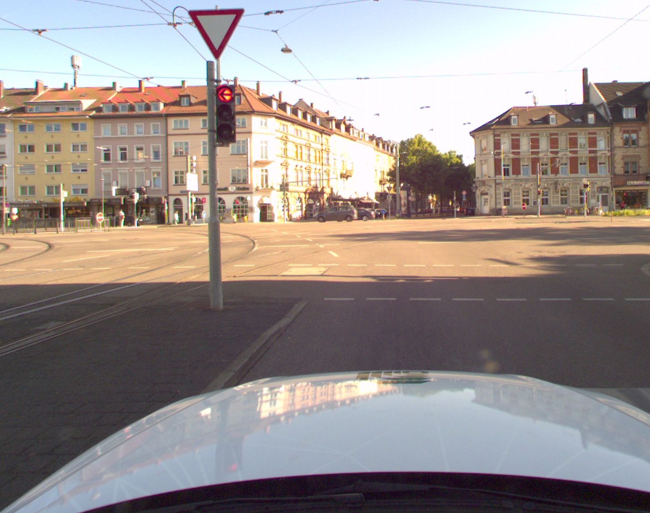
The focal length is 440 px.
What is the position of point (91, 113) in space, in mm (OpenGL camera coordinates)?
(-30153, 18868, -61354)

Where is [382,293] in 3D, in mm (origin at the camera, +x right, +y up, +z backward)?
(1036, -615, -7586)

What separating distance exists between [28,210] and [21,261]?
61687 mm

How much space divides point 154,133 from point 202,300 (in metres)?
59.7

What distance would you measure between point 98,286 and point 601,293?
9.09 m

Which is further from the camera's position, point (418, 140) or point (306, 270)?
point (418, 140)

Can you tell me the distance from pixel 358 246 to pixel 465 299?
8.58m

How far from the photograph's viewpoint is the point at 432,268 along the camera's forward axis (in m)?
10.0

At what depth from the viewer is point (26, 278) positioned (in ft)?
35.4

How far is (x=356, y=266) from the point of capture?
10.7m

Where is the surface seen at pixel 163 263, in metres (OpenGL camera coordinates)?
(-4.16, -0.11, -12.61)

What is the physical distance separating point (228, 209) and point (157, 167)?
10942mm

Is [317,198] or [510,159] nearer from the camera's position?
[510,159]

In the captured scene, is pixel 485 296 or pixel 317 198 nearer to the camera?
pixel 485 296

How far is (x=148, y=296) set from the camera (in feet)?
25.7

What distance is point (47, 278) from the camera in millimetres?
10558

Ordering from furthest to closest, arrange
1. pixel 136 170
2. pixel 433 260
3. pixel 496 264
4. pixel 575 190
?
pixel 136 170 > pixel 575 190 > pixel 433 260 > pixel 496 264

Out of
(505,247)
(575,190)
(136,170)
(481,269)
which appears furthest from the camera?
(136,170)

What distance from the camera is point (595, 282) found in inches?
306

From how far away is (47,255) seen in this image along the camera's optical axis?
53.8ft

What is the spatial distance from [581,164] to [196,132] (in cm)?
5039

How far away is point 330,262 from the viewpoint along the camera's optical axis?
1154 centimetres

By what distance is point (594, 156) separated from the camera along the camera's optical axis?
51684 mm
